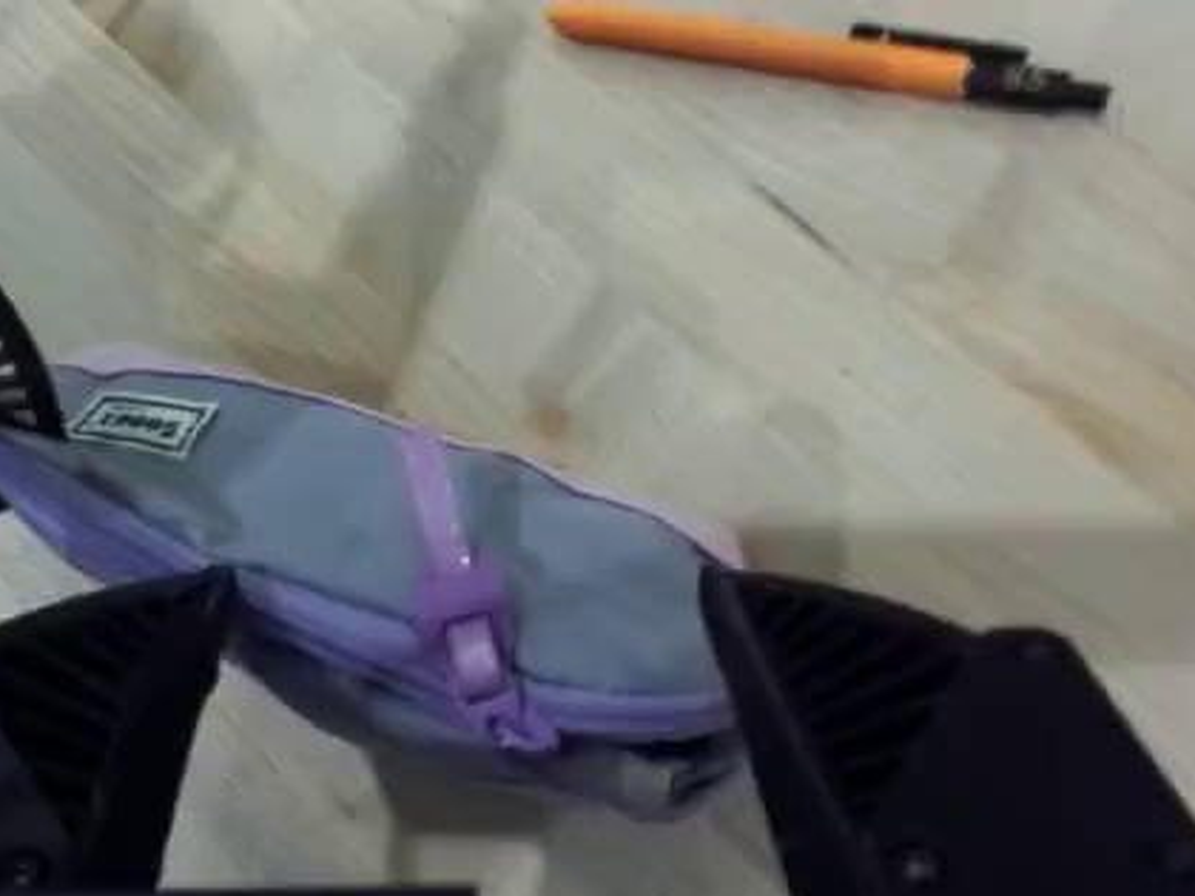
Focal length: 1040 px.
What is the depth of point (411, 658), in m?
0.199
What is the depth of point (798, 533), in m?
0.280
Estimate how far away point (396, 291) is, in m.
0.313
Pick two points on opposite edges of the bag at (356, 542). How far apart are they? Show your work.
Real size: about 7.3 cm
Edge pixels: (302, 714), (395, 421)
Size in pixels = sqrt((395 - 302)^2 + (714 - 421)^2) = 307 px
